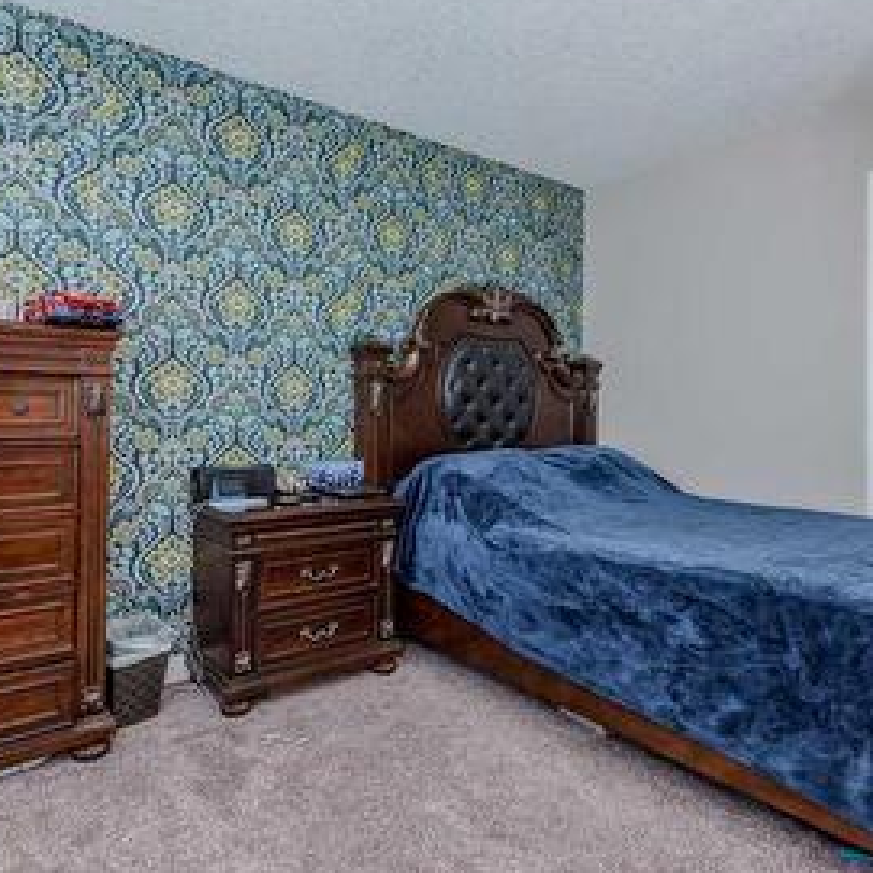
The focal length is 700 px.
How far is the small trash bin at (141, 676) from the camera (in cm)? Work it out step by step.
Endpoints: (140, 612), (140, 721)
Actual size ≈ 36.4 cm
Apparent size = 721 - 612 = 109 px
Depth = focal length * actual size / apparent size = 700 * 36.4 / 109 = 233.8 cm
